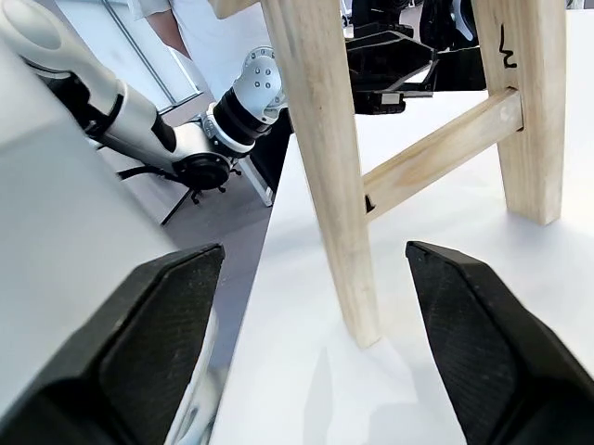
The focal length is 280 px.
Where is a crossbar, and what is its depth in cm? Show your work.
Position in the image: (436, 153)
Endpoints: (430, 134), (452, 170)
Apparent span = √((452 − 430)² + (170 − 134)²) = 42 px
True span ≈ 3.0 cm
Depth = focal length × true span / apparent span = 280 × 3.0 / 42 = 20.0 cm
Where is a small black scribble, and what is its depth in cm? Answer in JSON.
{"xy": [508, 56], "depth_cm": 18.8}
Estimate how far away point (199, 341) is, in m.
0.086
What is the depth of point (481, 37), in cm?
19.9
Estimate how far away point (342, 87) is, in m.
0.126
